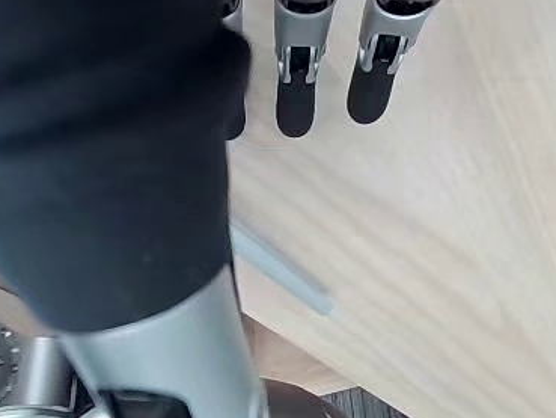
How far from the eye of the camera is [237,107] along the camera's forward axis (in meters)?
0.060

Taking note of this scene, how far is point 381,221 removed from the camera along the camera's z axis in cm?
28.1

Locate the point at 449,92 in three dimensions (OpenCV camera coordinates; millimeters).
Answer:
(86, -58, 241)

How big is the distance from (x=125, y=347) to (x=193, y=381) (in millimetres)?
21

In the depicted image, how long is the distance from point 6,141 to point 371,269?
273mm

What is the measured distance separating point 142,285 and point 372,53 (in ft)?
0.334

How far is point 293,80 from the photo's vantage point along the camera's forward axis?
0.518ft

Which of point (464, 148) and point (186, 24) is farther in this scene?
point (464, 148)

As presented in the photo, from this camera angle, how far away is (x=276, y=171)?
0.248 m

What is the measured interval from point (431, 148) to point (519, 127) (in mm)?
47

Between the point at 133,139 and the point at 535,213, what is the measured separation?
303 millimetres

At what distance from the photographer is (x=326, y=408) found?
286mm

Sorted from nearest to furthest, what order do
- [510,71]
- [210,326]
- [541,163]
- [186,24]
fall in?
1. [186,24]
2. [210,326]
3. [510,71]
4. [541,163]

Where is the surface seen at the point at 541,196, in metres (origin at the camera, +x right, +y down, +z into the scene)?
(0.158, -0.007, 0.289)

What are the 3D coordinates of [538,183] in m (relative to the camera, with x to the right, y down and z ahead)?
(0.153, -0.015, 0.283)

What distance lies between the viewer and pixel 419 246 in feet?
0.972

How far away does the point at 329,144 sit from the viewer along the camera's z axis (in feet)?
0.805

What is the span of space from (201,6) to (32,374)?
0.331 metres

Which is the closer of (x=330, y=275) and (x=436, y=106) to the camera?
(x=436, y=106)

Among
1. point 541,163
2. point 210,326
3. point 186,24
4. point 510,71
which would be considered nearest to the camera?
point 186,24

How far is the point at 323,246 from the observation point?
283mm

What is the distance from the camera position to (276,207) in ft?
0.858
